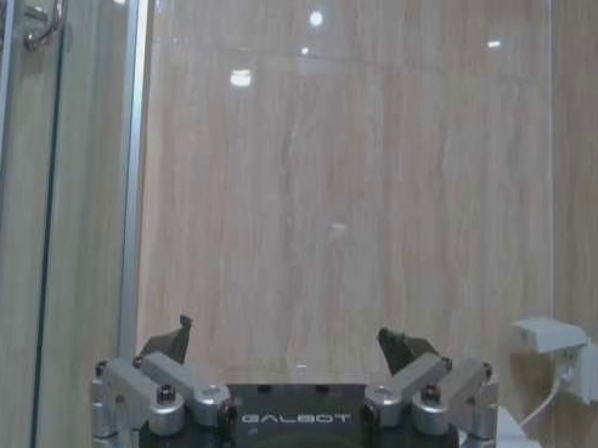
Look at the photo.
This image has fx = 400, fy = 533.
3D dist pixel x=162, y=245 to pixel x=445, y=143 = 745mm
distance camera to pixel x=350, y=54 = 1026mm
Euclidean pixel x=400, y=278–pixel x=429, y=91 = 377mm
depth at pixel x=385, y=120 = 1033mm
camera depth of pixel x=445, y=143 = 1053mm
